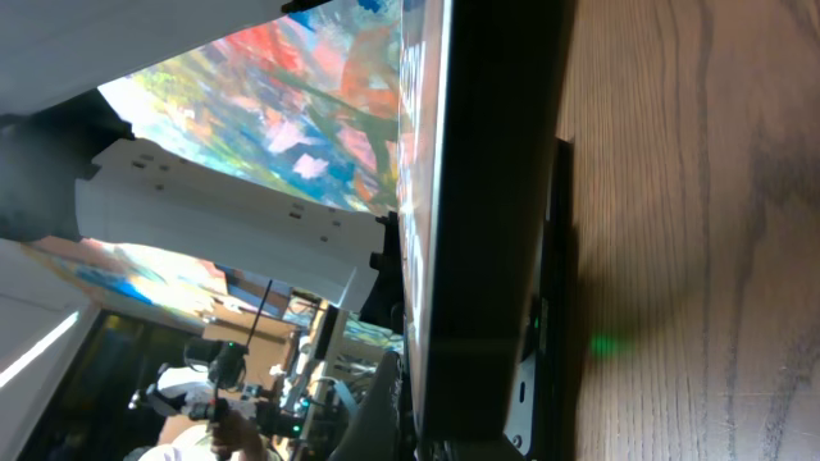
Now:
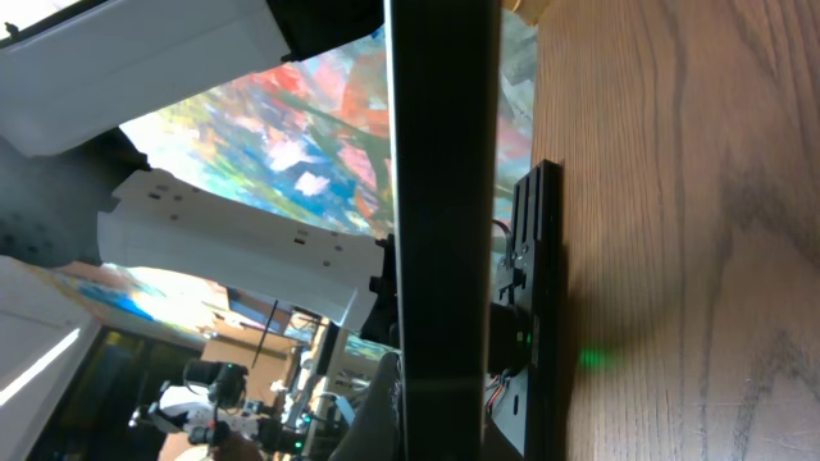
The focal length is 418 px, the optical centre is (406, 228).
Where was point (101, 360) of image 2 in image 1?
[101, 343]
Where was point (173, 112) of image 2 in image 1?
[167, 90]
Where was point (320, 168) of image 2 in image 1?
[319, 150]
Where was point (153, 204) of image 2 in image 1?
[136, 173]
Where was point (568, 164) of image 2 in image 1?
[578, 141]
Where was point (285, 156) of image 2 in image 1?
[282, 138]
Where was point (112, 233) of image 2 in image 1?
[91, 203]
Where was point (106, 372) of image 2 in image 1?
[106, 355]
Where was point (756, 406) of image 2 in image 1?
[793, 397]
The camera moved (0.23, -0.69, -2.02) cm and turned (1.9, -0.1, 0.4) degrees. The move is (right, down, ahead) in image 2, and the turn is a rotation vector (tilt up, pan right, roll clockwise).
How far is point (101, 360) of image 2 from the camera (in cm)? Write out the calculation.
Match in image 1: (101, 343)
Lens distortion: small
Corrected for the turn = (101, 343) rotated by (-1.9, 0.1, -0.4) degrees = (100, 360)
Parallax in x = 100 − 101 = -1 px, too small to triangulate
Estimated depth ≈ 389.7 cm
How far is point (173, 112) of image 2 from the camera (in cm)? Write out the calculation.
Match in image 1: (167, 90)
Lens distortion: small
Corrected for the turn = (167, 90) rotated by (-1.9, 0.1, -0.4) degrees = (170, 107)
Parallax in y = 107 − 112 = -5 px, too small to triangulate
Estimated depth ≈ 123.2 cm
